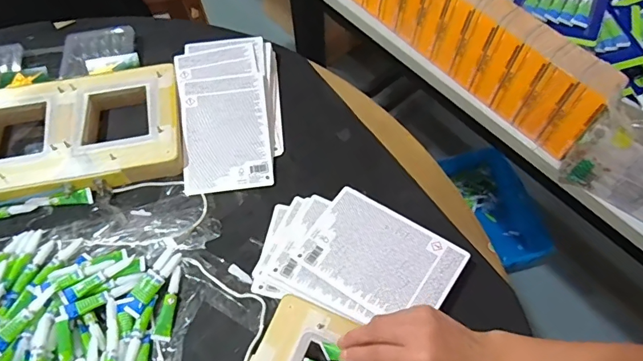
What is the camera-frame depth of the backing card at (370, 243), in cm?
50.3
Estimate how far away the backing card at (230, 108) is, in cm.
60.9
